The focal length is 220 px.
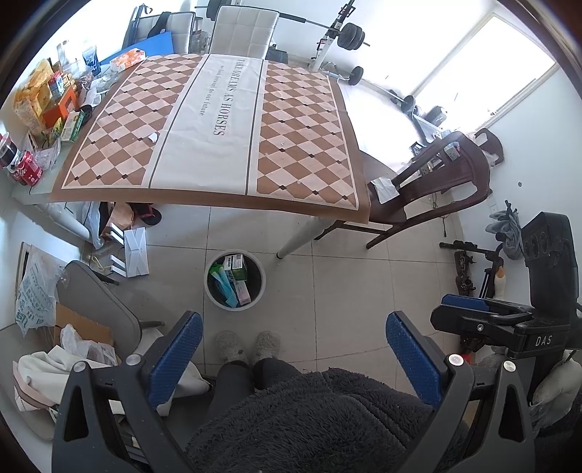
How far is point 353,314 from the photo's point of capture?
125.8cm

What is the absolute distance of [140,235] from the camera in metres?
0.99

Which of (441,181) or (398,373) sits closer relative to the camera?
(441,181)

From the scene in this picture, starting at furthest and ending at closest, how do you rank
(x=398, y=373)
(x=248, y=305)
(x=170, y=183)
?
(x=398, y=373) → (x=248, y=305) → (x=170, y=183)

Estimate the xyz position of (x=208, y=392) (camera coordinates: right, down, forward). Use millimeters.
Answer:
(-339, 577, 714)

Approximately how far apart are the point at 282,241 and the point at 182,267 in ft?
1.84

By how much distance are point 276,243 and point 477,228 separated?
6.339 feet

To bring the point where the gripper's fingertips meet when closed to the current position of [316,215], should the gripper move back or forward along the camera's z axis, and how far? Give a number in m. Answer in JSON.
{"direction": "forward", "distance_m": 0.421}

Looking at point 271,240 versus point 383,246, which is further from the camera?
point 383,246

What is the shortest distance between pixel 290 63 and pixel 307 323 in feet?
8.77

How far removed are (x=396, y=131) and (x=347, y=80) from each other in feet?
2.93

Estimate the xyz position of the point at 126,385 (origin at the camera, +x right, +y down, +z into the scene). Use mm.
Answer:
(-56, 46, 48)

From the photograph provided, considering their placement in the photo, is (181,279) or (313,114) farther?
(181,279)

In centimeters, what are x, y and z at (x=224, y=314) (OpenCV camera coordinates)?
(-34.1, 32.8, 104.3)

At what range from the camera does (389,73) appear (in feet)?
6.93

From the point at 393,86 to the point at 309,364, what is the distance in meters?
3.43

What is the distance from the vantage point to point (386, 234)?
1.26 m

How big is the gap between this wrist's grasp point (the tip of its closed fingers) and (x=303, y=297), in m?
1.09

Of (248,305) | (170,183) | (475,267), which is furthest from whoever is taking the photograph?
(475,267)

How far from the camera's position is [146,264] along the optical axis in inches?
37.78

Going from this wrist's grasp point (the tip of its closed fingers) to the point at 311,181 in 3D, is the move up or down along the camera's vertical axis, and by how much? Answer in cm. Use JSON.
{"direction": "up", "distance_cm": 19.9}

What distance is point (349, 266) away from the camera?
134.6 cm

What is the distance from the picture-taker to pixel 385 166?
1181 mm

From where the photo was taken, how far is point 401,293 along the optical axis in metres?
1.42

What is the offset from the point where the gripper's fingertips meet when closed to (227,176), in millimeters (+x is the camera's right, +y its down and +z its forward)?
(-147, -194, 335)

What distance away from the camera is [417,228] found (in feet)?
5.50

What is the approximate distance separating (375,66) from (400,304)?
2843 mm
